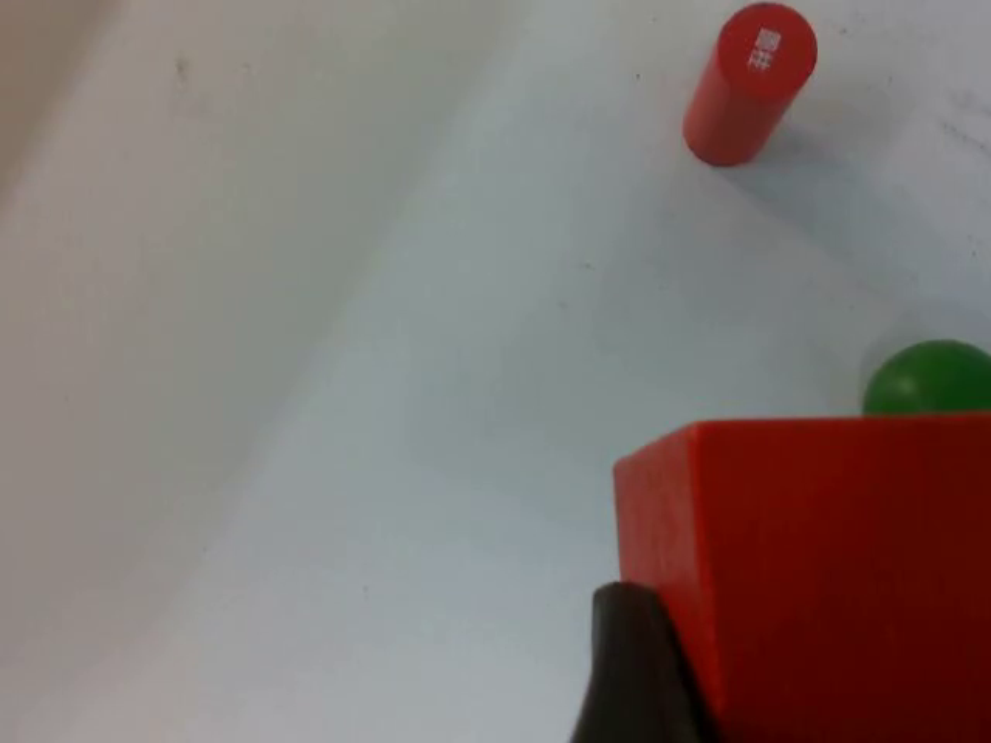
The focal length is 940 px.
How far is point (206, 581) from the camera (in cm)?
32.4
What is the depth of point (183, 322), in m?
0.33
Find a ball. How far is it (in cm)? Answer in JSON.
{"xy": [931, 381], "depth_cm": 27.9}
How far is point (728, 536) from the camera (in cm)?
9.6
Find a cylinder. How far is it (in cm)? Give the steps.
Pixel: (750, 87)
Opposite edges: (708, 65), (790, 106)
Apparent size = √((790 − 708)² + (106 − 65)²) = 92 px
True size ≈ 2.6 cm
Distance = focal length × true size ÷ apparent size = 940 × 2.6 ÷ 92 = 26.6 cm
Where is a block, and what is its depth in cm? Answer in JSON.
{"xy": [835, 575], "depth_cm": 9.5}
